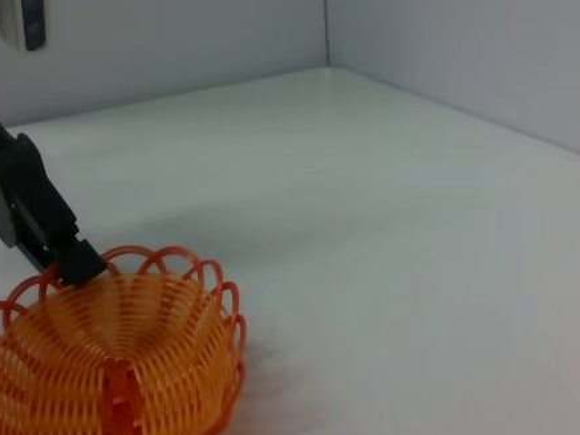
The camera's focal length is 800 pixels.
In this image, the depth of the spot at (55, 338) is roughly 0.41 metres.
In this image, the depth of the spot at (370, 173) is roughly 0.63 metres.
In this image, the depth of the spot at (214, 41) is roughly 0.87 metres.
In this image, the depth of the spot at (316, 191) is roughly 0.60 metres.
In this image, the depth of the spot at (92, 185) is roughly 0.65 metres.
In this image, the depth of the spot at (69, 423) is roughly 0.36 metres.
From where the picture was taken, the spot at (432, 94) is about 0.78 metres away.
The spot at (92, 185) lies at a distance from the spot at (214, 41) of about 0.29 metres.
